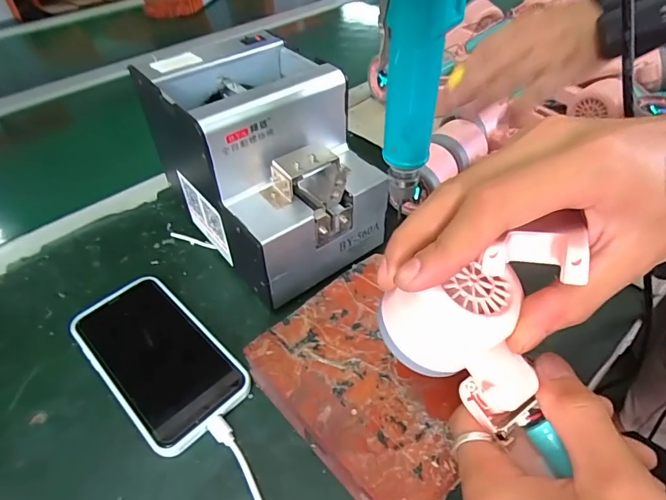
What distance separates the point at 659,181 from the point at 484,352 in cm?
10.0

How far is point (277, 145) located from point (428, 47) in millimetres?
127

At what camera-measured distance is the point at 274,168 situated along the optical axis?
322 millimetres

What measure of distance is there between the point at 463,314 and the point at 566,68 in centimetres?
26.0

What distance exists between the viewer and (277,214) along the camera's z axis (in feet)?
1.038

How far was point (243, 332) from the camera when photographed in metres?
0.342

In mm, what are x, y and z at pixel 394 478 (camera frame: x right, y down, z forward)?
(32, 119, 229)

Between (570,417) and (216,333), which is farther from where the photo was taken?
(216,333)

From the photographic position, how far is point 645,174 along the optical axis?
0.174 m

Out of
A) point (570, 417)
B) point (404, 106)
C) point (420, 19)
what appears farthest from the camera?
point (404, 106)

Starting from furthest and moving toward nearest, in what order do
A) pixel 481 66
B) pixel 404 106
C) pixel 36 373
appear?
pixel 481 66 > pixel 36 373 > pixel 404 106

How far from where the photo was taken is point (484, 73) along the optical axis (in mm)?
358

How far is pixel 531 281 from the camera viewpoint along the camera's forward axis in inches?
8.13

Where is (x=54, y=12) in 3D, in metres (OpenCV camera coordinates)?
(-0.587, -0.501, 0.923)

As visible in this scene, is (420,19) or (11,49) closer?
(420,19)

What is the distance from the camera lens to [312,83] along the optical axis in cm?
32.5

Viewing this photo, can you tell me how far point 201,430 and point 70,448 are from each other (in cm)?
8.6

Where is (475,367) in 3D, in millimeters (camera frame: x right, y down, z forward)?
(68, 56, 209)

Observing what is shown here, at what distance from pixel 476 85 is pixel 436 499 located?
0.303 metres

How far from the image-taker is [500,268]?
7.02 inches

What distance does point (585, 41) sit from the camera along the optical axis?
13.32 inches

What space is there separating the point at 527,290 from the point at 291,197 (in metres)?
0.178
